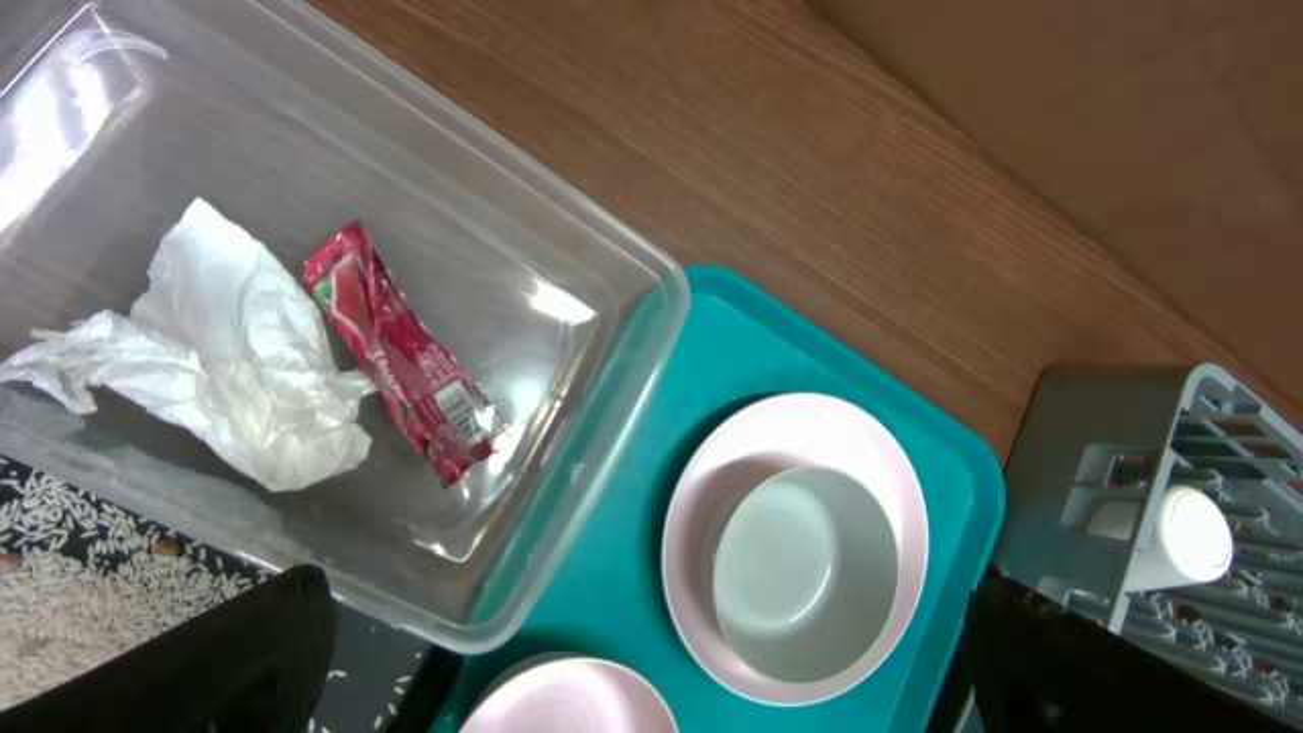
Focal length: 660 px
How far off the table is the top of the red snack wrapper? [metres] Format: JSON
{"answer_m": 0.044}
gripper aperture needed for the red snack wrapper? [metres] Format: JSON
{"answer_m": 0.034}
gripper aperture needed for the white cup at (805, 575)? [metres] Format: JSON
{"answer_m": 0.114}
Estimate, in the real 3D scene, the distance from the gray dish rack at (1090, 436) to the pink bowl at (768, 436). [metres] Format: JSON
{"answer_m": 0.230}
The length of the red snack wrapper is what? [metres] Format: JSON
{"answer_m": 0.128}
